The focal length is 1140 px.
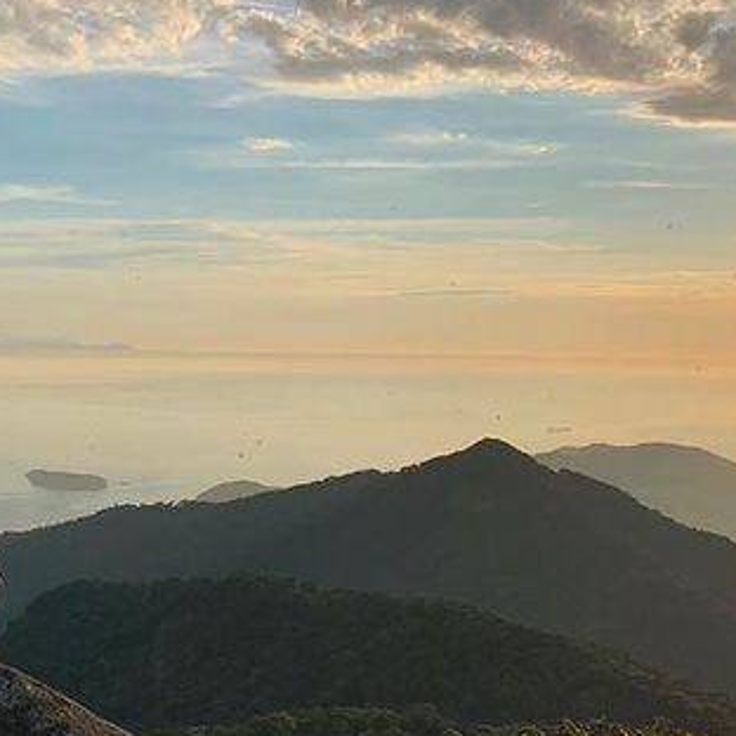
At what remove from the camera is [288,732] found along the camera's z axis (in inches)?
2790

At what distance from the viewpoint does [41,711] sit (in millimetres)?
9976

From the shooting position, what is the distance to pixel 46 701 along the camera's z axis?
33.5 feet

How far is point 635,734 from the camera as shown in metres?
26.2
